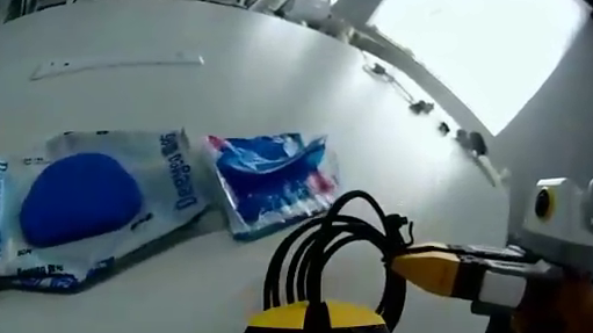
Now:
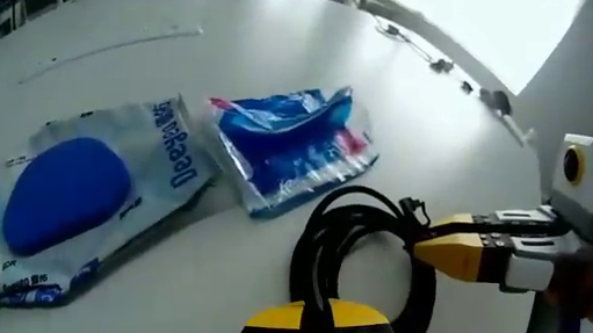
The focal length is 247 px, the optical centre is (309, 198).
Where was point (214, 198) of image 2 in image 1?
[207, 221]
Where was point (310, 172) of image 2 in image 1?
[284, 206]
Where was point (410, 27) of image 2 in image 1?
[397, 64]
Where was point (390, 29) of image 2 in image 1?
[376, 68]
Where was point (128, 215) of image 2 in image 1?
[139, 226]
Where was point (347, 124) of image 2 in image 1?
[319, 167]
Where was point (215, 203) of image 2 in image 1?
[207, 225]
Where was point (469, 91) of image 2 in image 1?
[446, 132]
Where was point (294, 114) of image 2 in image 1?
[276, 156]
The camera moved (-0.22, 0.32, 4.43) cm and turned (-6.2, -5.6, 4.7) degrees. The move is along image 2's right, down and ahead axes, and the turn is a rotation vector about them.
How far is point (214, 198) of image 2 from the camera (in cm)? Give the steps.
Same point in image 1: (207, 221)
Lens distortion: too large to triangulate
Depth ~ 14.7 cm
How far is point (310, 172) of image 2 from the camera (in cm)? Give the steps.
Same point in image 1: (284, 206)
Lens distortion: small
Without the rotation = (284, 206) rotated by (6.2, 5.6, -4.7) degrees = (308, 180)
Shift in y = 180 - 172 = 8 px, too small to triangulate
Depth ~ 18.0 cm
